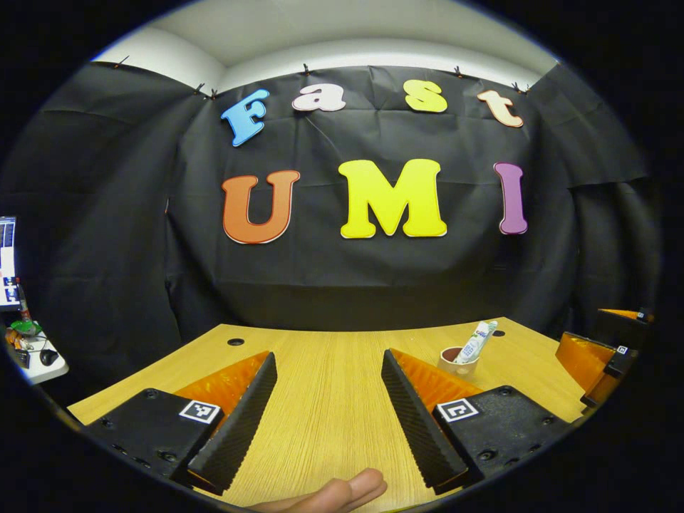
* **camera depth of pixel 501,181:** 48.3 centimeters.
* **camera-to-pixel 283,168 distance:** 54.4 centimeters.
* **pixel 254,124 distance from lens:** 53.8 centimeters.
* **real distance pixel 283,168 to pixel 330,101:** 26.0 centimeters.
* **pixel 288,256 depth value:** 55.5 centimeters.
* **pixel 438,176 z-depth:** 53.5 centimeters.
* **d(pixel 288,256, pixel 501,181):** 62.6 centimeters.
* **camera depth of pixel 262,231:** 54.5 centimeters.
